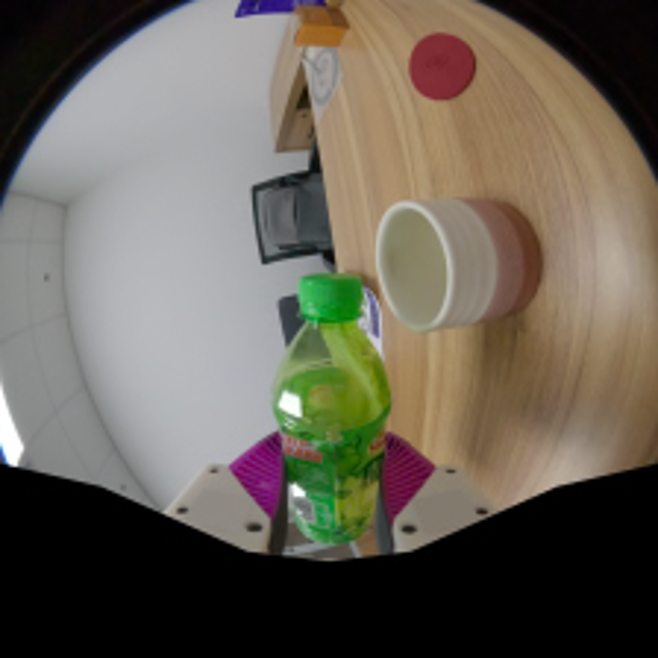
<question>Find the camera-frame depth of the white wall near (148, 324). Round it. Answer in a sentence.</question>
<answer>The image puts the white wall near (148, 324) at a depth of 1.36 m.</answer>
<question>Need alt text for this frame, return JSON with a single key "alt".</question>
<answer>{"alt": "Fisheye wrist-camera view of a gripper holding a green bottle beside a wooden table with a cup and a round red disc on it"}</answer>
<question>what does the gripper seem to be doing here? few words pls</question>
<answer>Holding a drink over a table</answer>
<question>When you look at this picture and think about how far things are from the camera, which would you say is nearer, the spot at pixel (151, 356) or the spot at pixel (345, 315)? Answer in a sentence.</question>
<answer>Looking at the spot at pixel (151, 356) and the spot at pixel (345, 315), the camera sits closer to the spot at pixel (345, 315).</answer>
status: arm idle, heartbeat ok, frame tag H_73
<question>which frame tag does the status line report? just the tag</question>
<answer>H_73</answer>
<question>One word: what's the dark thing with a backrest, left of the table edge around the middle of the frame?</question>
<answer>Chair</answer>
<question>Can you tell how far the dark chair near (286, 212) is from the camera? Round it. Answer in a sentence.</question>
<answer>The z-distance from the camera to the dark chair near (286, 212) is 1.01 m.</answer>
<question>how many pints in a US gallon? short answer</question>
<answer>8 pints</answer>
